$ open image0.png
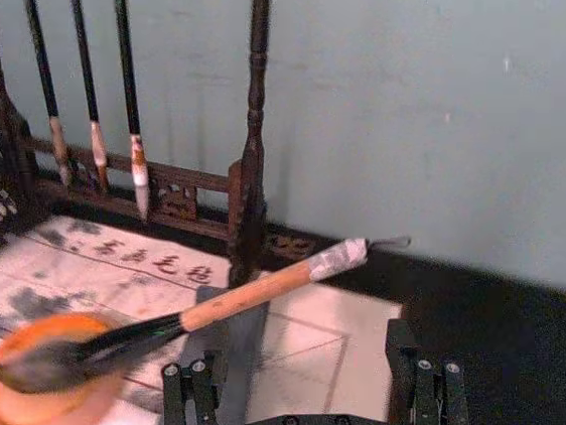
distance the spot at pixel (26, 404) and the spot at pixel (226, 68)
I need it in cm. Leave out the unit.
34

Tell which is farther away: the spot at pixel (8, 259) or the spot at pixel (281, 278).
spot at pixel (8, 259)

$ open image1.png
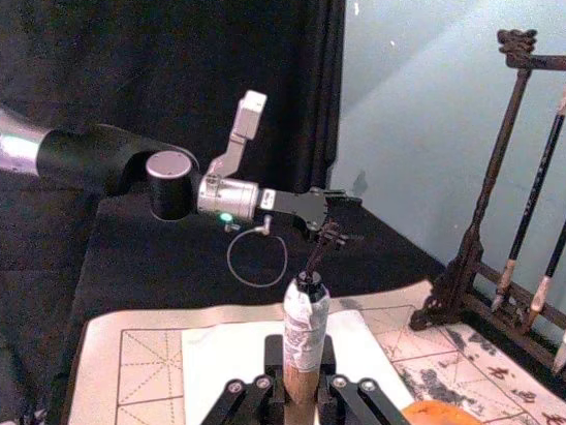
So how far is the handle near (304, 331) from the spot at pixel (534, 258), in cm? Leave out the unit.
57

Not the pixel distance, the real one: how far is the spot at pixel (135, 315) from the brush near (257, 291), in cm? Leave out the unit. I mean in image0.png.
16

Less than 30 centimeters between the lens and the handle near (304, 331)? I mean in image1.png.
yes

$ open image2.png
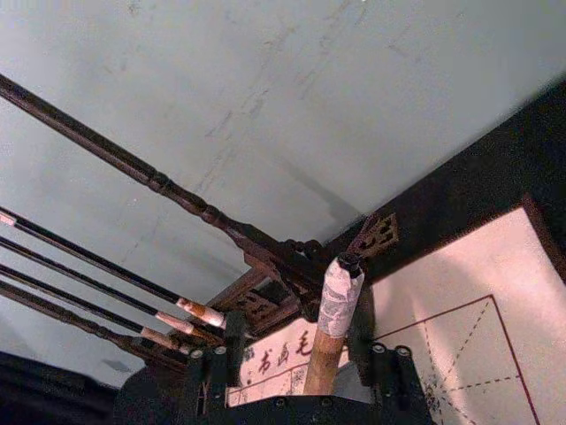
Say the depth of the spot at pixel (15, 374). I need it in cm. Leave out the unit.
85

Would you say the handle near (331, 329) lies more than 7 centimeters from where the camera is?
yes

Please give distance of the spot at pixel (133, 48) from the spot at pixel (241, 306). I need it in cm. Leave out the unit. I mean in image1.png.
69

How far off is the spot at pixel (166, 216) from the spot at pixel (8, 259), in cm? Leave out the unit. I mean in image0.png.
17

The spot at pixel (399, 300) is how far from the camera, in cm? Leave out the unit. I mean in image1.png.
61

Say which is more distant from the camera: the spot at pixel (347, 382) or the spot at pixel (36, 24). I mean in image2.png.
spot at pixel (36, 24)

